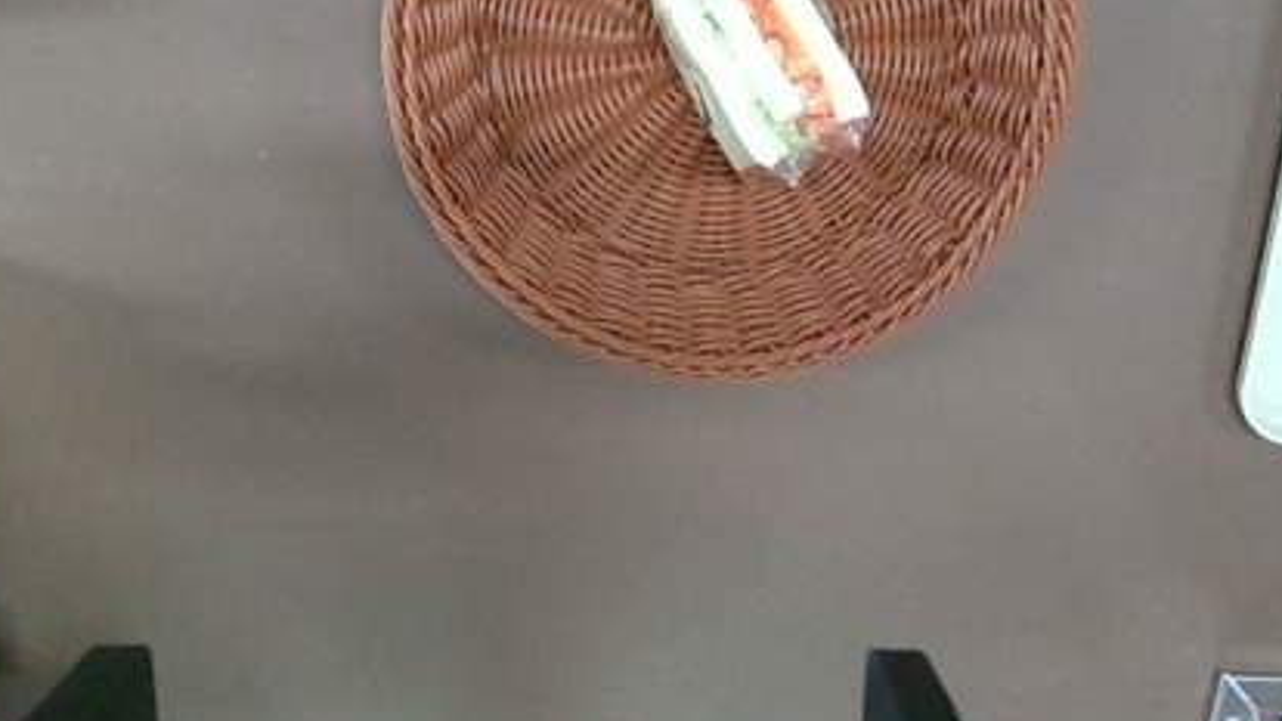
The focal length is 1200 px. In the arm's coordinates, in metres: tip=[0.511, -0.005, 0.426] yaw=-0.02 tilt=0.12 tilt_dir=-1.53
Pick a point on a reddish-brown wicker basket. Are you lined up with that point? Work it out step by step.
Reddish-brown wicker basket: at (571, 174)
Where the gripper would land: (570, 141)
Offset right in the image ~ 0.000 m
Offset up in the image ~ -0.016 m
Image right, in the arm's axes = (cos(yaw), sin(yaw)) = (cos(-0.02), sin(-0.02)) = (1.000, -0.020)
Image up, in the arm's axes = (-sin(yaw), cos(yaw)) = (0.020, 1.000)
Move = offset right * image right + offset up * image up = 0.000 * (1.000, -0.020) + (-0.016) * (0.020, 1.000) = (0.000, -0.016) m
New position = tip + move = (0.511, -0.005) + (0.000, -0.016) = (0.511, -0.021) m
Distance to move = sqrt(0.000**2 + (-0.016)**2) = 0.016 m
Lined up (within 0.02 m)? 0.016 < 0.02, so yes
